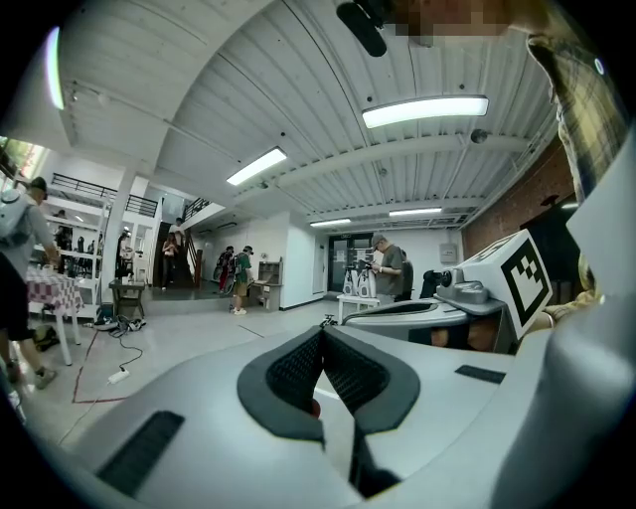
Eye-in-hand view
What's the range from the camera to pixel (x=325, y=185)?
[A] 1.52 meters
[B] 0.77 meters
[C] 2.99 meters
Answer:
[C] 2.99 meters
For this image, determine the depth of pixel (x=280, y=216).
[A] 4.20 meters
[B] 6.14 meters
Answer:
[A] 4.20 meters
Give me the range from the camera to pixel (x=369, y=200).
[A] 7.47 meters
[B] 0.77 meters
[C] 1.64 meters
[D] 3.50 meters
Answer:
[D] 3.50 meters
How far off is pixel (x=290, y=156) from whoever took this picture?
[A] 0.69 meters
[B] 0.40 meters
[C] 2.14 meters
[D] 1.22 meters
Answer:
[C] 2.14 meters
